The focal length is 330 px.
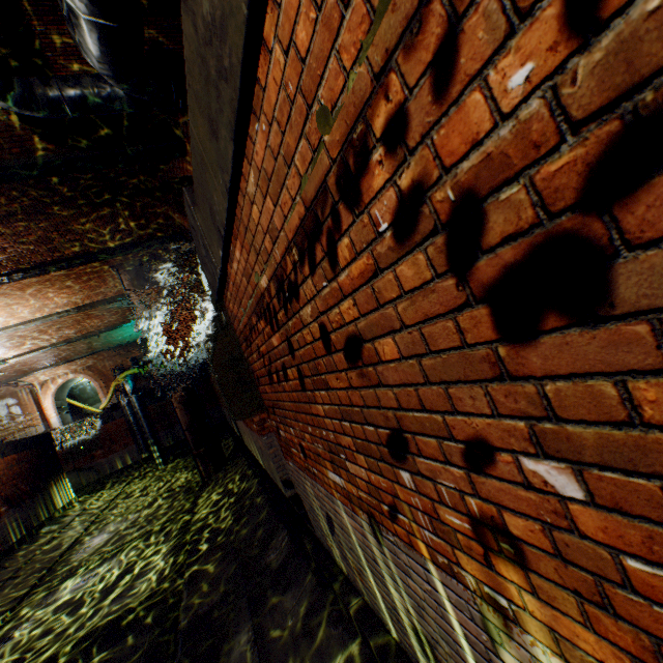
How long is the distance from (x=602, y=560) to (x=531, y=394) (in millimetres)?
407

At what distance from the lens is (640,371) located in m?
0.55

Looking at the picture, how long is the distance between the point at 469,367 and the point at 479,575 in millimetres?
906

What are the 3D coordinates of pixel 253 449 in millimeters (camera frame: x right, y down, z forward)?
(-2477, 3724, 10500)

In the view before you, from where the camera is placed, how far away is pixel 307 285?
1.68m

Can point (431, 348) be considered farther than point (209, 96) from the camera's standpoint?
No

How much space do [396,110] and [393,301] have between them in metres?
0.53

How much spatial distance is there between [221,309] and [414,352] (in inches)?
167

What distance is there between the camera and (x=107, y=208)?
1030 cm

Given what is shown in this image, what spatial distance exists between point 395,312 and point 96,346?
92.3ft

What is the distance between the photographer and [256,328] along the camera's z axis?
3207 mm

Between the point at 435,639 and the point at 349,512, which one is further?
the point at 349,512

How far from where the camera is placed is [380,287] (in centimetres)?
112

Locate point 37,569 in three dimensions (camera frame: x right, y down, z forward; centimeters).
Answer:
(-1034, 837, 1167)

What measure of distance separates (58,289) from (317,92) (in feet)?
56.4

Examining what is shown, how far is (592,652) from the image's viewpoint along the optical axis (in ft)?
2.88

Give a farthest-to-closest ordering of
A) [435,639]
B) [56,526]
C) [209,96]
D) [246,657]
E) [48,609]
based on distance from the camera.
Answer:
[56,526] > [48,609] > [246,657] > [435,639] > [209,96]

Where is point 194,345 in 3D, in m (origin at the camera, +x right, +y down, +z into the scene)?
(-8.49, 0.86, 20.50)

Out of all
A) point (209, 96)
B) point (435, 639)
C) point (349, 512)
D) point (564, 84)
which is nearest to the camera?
point (564, 84)

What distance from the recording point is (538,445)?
789 mm

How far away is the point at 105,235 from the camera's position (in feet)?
37.0

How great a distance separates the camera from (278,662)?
3627 millimetres
